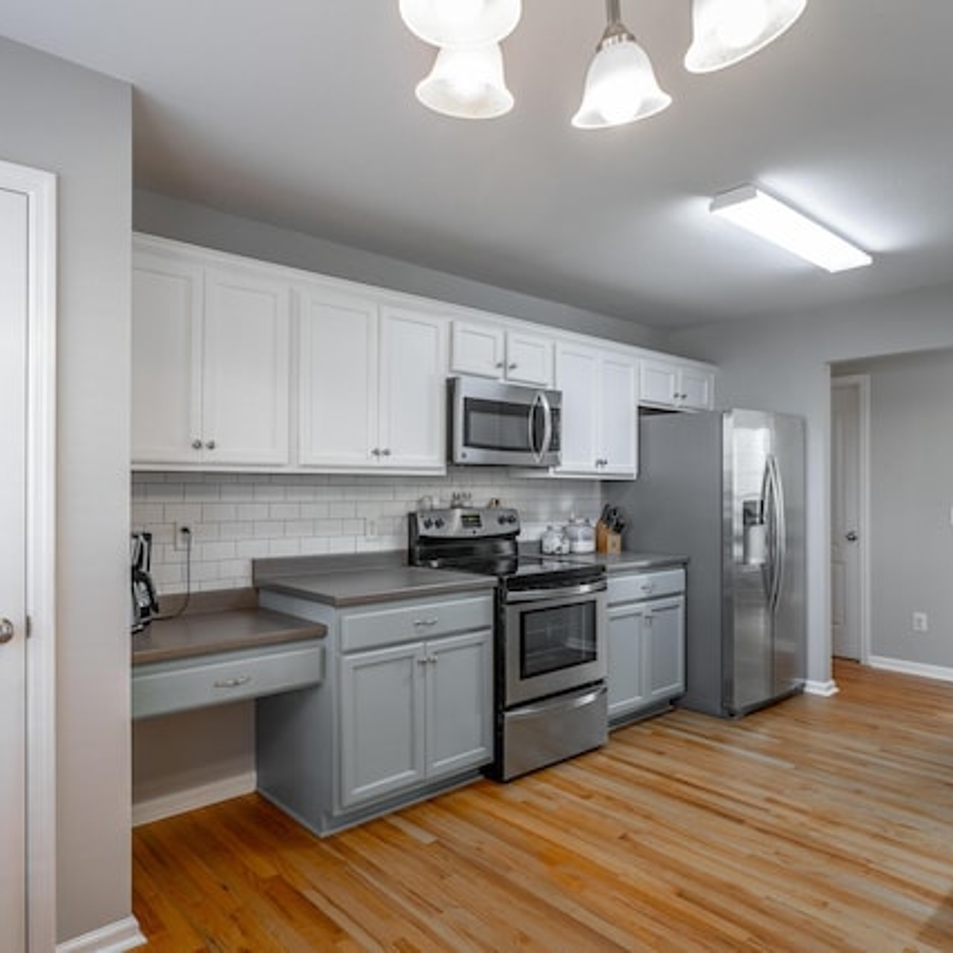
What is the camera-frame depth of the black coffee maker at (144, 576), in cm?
246.5
